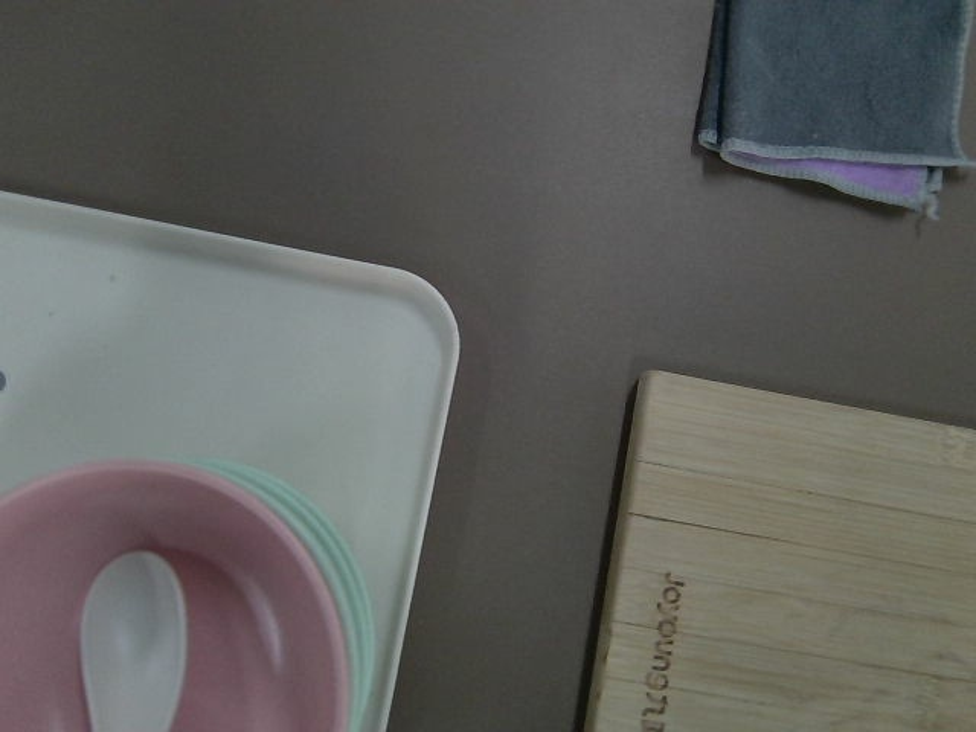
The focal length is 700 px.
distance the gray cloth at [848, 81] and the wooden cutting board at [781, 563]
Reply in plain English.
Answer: 23.5 cm
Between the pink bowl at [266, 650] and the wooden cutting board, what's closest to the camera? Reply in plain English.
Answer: The pink bowl, it seems.
